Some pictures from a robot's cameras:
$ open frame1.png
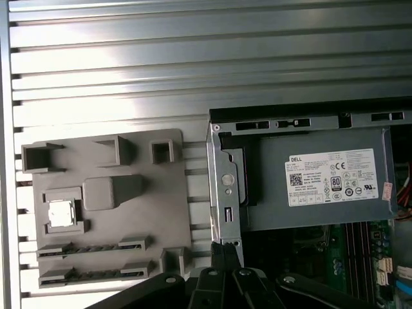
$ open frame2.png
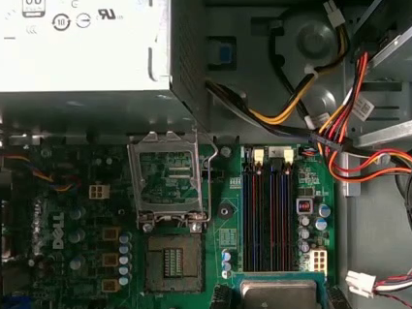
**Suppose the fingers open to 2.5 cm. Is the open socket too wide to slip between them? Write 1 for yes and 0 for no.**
1

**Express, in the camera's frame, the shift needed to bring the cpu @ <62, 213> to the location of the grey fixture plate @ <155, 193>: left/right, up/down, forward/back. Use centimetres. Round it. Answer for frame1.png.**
right 13 cm, up 3 cm, forward 1 cm

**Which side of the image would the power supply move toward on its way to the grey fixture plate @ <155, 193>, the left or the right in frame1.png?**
left

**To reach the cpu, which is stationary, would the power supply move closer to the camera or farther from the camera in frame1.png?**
farther

